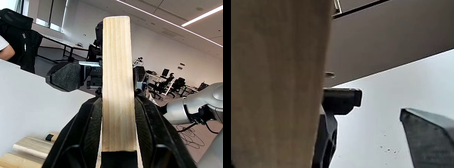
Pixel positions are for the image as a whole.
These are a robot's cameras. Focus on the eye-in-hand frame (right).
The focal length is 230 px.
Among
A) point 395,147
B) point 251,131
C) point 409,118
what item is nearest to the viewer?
point 251,131

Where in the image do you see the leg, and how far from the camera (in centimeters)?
(246, 43), 4.9 centimeters

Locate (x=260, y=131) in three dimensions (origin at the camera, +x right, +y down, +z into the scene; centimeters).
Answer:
(-2.5, 1.4, 6.8)

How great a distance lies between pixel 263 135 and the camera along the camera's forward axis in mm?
70

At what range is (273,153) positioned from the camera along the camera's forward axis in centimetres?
7.6

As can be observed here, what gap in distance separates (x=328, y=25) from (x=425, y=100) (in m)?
0.58

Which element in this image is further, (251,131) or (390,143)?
(390,143)

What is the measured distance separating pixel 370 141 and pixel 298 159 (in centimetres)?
42.8

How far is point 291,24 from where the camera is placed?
0.155ft

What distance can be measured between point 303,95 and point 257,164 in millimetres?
39

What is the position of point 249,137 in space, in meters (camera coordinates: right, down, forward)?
(-0.029, 0.017, 0.070)

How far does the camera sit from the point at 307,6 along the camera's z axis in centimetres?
4.5

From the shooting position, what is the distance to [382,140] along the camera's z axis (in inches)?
19.09

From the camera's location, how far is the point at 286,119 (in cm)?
6.6

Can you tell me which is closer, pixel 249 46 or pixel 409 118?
pixel 249 46

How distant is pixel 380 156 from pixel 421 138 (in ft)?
1.24

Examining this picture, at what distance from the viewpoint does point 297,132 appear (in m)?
0.07

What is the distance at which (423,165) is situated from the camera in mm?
83
